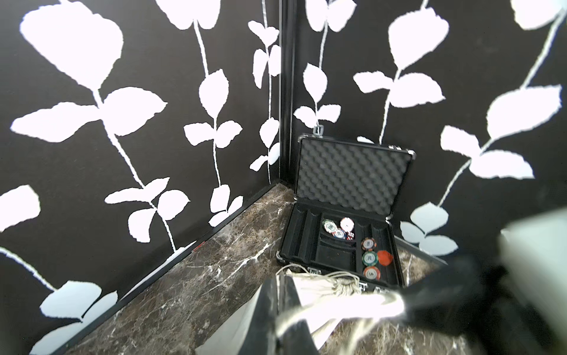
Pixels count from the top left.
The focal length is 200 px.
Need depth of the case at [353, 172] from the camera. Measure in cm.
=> I'd say 57.9 cm.
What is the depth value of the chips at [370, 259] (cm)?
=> About 51.5 cm from the camera.
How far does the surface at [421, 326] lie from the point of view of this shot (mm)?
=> Estimated at 153 mm.
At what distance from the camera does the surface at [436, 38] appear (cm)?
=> Roughly 40.5 cm.
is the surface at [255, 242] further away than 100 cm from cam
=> no
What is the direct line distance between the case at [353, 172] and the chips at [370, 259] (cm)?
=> Close to 22.1 cm.
